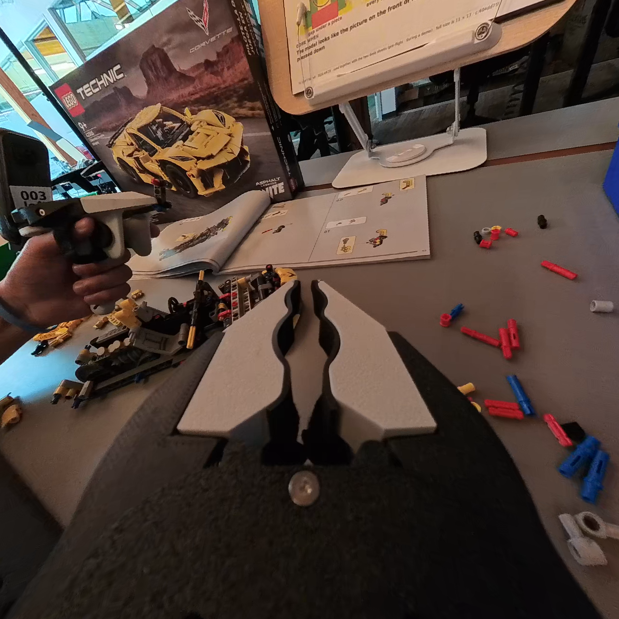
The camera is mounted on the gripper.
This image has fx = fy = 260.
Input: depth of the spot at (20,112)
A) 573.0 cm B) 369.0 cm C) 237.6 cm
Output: B
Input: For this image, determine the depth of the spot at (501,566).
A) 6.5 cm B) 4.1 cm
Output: B
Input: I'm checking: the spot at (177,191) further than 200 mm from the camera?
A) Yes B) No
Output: A
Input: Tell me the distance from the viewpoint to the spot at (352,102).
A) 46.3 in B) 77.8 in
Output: B
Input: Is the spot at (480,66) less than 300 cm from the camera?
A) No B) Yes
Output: B
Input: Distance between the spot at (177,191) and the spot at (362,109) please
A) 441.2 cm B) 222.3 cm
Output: B
